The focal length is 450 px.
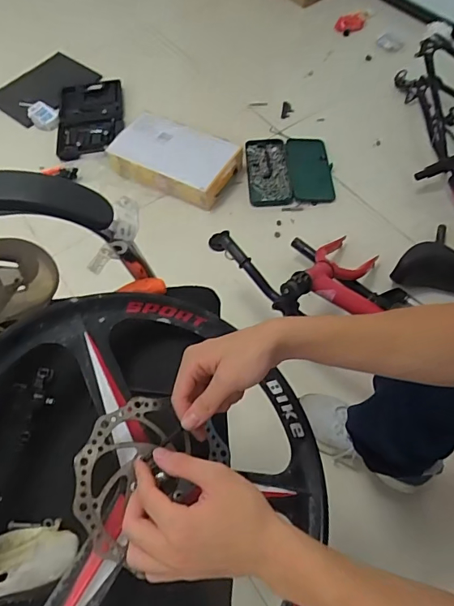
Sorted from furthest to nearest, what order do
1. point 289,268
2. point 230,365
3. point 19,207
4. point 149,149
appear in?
point 149,149 → point 289,268 → point 19,207 → point 230,365

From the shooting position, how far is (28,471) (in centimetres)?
52.5

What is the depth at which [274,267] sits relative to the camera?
1166mm

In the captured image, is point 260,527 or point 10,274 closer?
point 260,527

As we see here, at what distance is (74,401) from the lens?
1.836 feet

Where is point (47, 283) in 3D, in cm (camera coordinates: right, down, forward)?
(-22.1, -2.4, 55.5)

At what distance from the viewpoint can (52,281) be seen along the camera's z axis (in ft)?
1.83

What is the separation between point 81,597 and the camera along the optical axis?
1.290 ft

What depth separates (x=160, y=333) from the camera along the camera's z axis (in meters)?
0.55

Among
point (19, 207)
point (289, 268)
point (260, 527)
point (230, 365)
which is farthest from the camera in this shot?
point (289, 268)

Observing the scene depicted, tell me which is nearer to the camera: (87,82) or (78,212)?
(78,212)

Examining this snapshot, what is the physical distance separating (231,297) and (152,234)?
30.0cm

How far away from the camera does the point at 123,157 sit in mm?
1328

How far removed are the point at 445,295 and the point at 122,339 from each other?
0.86m

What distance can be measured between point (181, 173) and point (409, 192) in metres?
0.71

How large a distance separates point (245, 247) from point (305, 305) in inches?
12.45

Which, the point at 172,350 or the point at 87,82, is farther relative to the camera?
the point at 87,82

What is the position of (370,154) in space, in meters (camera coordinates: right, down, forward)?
(0.440, -0.454, 1.386)

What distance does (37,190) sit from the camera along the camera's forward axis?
455mm

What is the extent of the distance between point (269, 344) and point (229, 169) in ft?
3.04

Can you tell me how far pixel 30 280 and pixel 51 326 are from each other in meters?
0.11

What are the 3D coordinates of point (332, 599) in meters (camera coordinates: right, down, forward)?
(0.077, 0.216, 0.338)

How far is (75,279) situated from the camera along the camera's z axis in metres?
1.16
